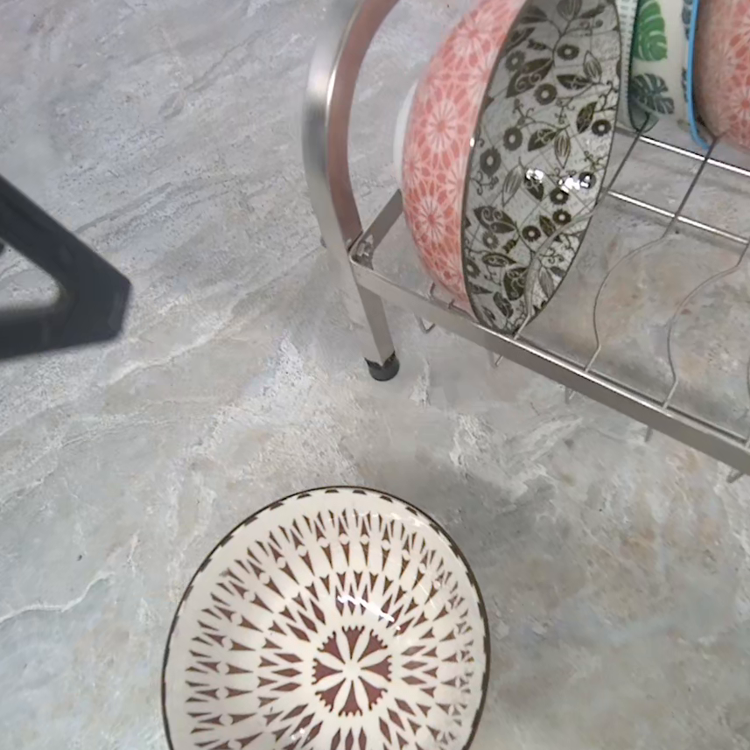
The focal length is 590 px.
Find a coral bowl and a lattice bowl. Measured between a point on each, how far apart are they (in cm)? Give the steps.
Coral bowl: pixel (540, 145), depth ≈ 26.3 cm
Lattice bowl: pixel (325, 669), depth ≈ 24.6 cm
Difference in the image plane ≈ 23.3 cm
Depth difference = 26.3 - 24.6 = 1.7 cm
Straight-line distance = √(difference in the image plane² + depth difference²) = √(23.3² + 1.7²) = 23.4 cm
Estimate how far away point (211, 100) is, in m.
0.408
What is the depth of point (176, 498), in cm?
29.5
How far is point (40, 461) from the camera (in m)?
0.311
